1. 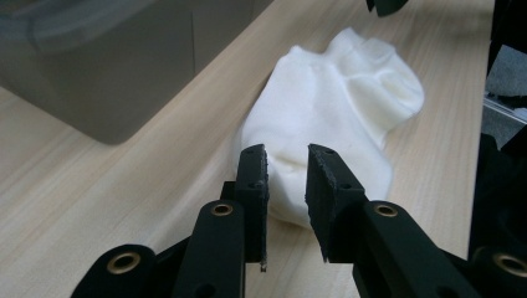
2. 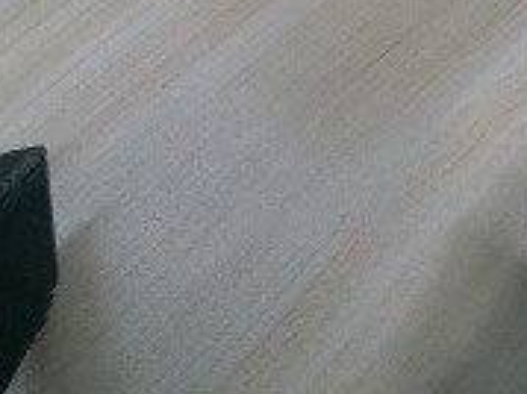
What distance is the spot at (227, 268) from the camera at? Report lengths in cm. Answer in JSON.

{"value_cm": 10.5}

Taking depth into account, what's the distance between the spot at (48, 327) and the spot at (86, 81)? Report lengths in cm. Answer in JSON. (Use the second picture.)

{"value_cm": 4.6}

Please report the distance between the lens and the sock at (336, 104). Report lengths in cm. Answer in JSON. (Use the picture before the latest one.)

{"value_cm": 16.0}

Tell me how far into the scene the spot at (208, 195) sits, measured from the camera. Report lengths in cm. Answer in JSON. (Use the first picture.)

{"value_cm": 14.3}

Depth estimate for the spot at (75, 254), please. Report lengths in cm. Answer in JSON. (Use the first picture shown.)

{"value_cm": 12.1}

